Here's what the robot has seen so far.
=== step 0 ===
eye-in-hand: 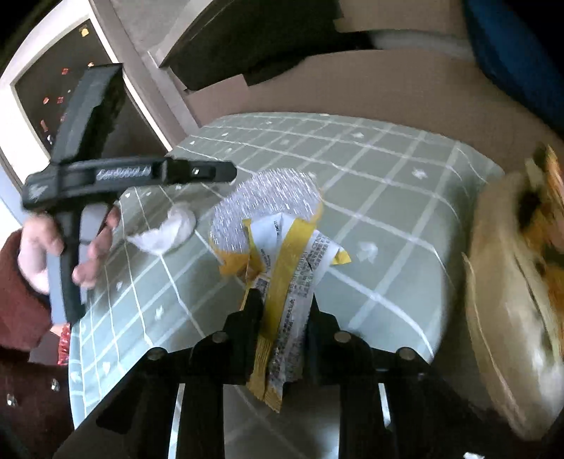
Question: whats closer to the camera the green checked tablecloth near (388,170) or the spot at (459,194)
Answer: the spot at (459,194)

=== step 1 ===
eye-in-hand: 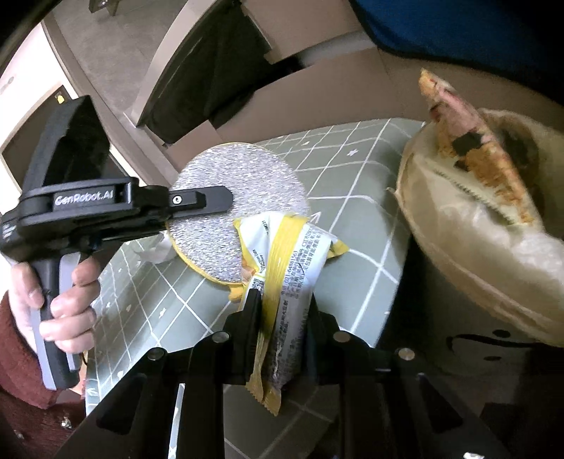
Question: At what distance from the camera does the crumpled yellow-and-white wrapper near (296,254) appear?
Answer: 10.4 centimeters

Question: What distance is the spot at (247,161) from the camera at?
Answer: 15.3 centimeters

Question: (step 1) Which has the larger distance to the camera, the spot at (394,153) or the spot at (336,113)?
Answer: the spot at (336,113)

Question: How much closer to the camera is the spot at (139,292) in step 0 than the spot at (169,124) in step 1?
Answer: 37.4 centimeters

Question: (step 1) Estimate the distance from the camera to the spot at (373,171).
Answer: 17.8 centimeters

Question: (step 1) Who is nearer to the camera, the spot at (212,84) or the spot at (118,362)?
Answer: the spot at (118,362)

